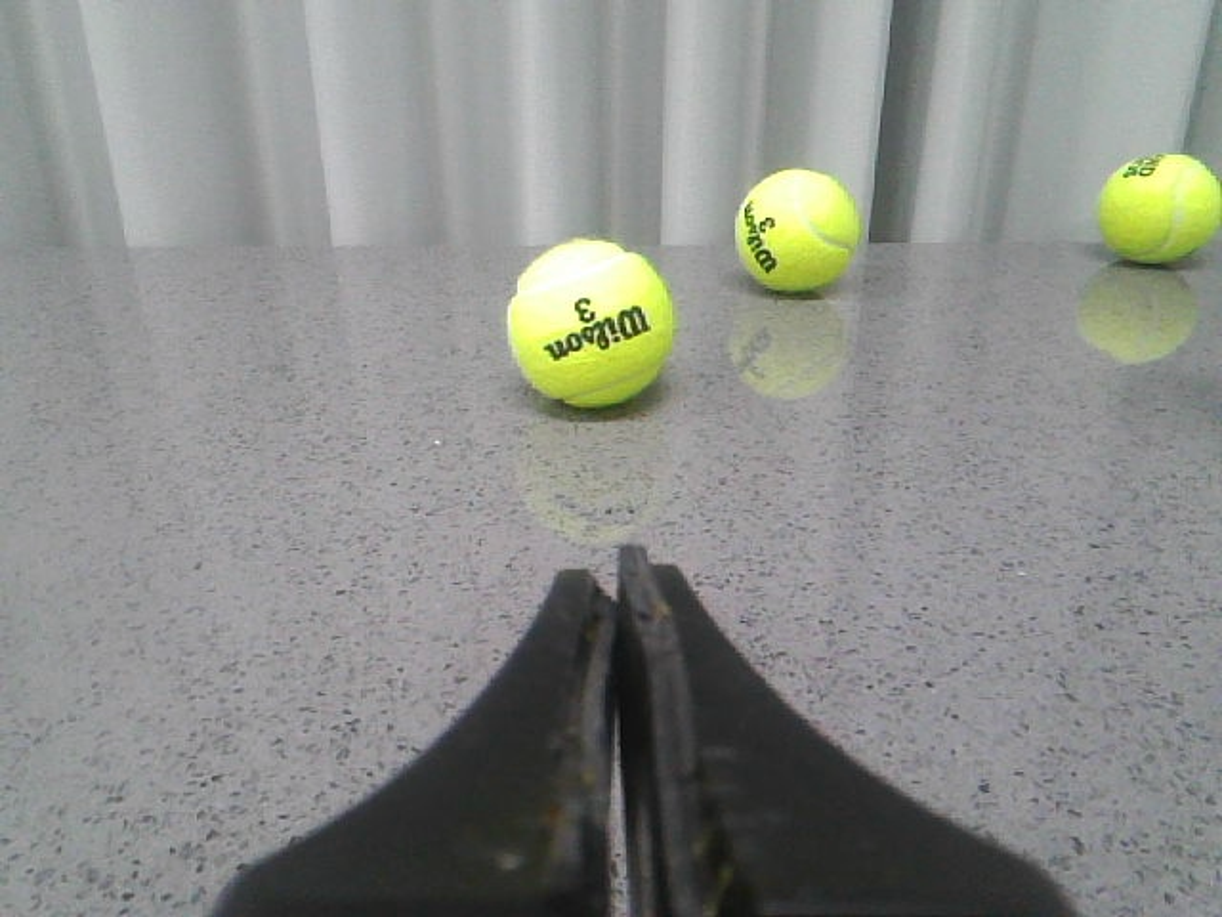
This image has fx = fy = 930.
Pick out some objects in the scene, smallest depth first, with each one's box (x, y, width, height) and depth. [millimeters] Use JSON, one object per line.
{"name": "yellow tennis ball", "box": [508, 239, 166, 168], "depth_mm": 358}
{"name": "yellow tennis ball", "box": [735, 168, 126, 124], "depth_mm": 501}
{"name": "yellow tennis ball", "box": [1098, 153, 124, 111], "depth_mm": 553}

